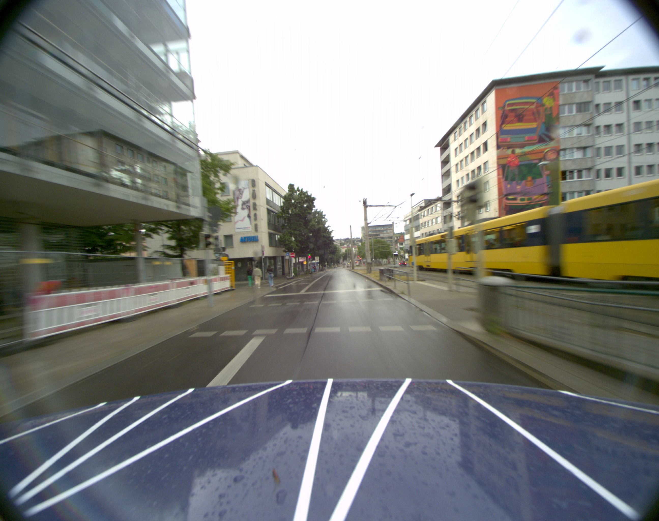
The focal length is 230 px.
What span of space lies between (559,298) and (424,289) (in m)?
4.96

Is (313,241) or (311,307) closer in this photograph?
(311,307)

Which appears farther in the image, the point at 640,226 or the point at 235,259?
the point at 235,259

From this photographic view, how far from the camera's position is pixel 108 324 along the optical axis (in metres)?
6.42

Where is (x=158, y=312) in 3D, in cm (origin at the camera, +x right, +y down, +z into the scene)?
(-638, 194, 862)

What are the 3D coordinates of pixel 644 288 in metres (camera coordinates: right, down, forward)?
(9.47, 0.85, 6.89)

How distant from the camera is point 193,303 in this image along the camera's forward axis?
10791 millimetres

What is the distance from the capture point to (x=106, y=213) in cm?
1109

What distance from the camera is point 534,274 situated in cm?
1048

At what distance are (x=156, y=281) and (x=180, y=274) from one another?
2.73 meters

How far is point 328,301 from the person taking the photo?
33.2 ft

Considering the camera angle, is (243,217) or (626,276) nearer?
(626,276)

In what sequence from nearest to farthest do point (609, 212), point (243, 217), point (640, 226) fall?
1. point (609, 212)
2. point (640, 226)
3. point (243, 217)

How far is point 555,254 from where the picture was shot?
964 centimetres

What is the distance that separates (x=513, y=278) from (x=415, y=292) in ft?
18.4

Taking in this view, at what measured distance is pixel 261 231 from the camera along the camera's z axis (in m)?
27.3

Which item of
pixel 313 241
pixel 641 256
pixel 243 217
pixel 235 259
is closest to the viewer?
pixel 641 256

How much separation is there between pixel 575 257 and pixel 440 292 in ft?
16.0

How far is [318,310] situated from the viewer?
26.1ft

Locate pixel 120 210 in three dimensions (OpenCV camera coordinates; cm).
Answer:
(-957, -228, 1068)

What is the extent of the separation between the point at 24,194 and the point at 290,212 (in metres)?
25.2

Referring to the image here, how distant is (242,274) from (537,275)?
27.8 metres

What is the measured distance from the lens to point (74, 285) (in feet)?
46.5
